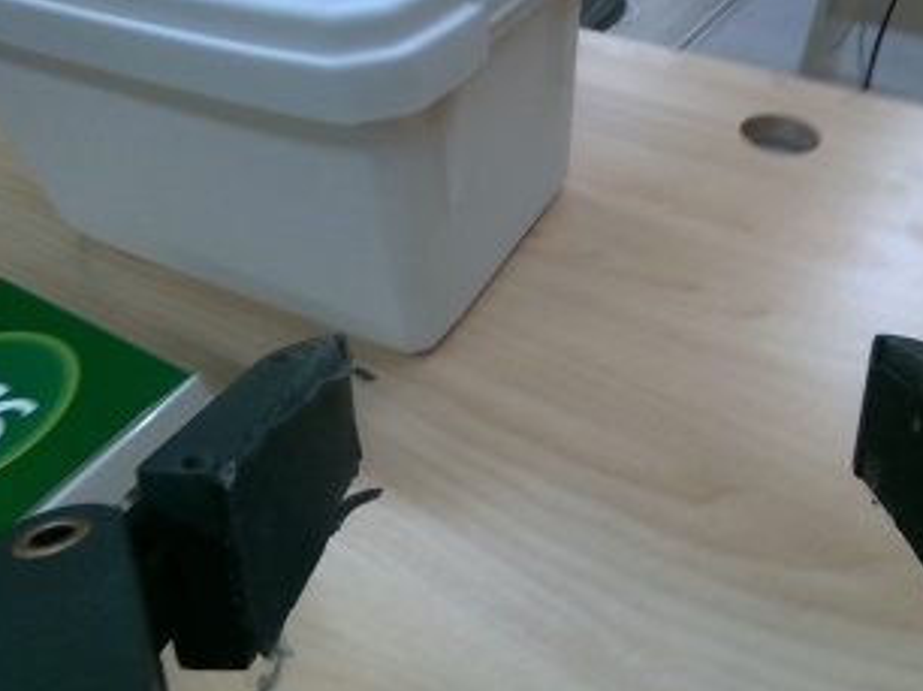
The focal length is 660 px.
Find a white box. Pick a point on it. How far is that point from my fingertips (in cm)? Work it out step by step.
Where the fingertips would meet: pixel (605, 372), depth ≈ 11.2 cm
White box: pixel (263, 140), depth ≈ 21.4 cm
Ahead = object depth − fingertip depth = 21.4 − 11.2 = 10.2 cm
Right of the fingertips ≈ -10.4 cm
Down from the fingertips ≈ -7.0 cm
Total distance = √(ahead² + right² + down²) = √(10.2² + (-10.4)² + (-7.0)²) = 16.2 cm
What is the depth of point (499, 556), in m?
0.218
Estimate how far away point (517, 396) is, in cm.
26.5
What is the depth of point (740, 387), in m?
0.269
